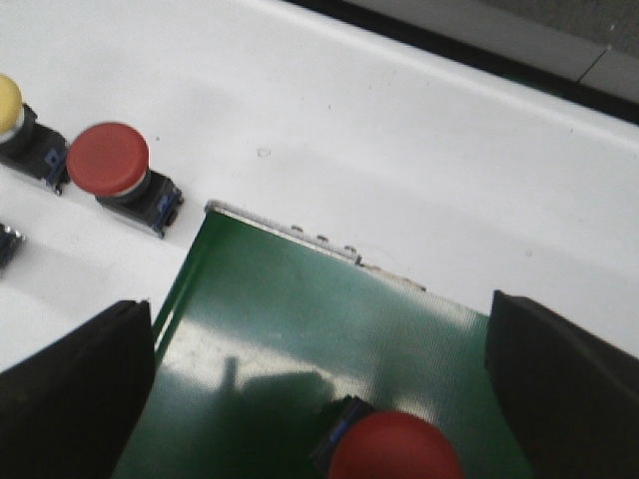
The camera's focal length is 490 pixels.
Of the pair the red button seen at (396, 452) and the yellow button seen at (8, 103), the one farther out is the yellow button.
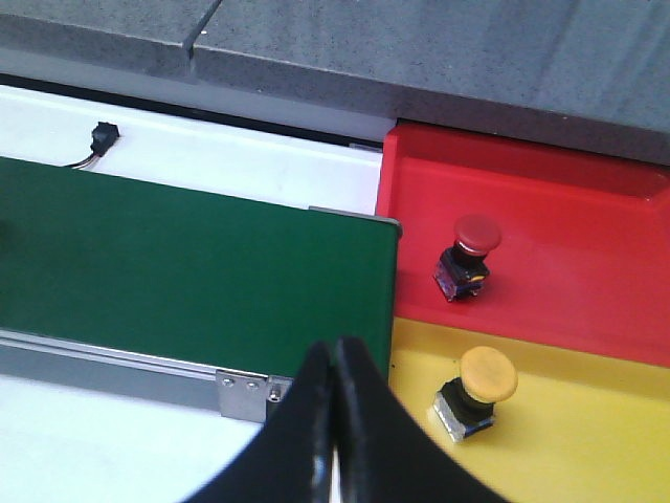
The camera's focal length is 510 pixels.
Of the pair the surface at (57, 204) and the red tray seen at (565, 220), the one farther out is the red tray seen at (565, 220).
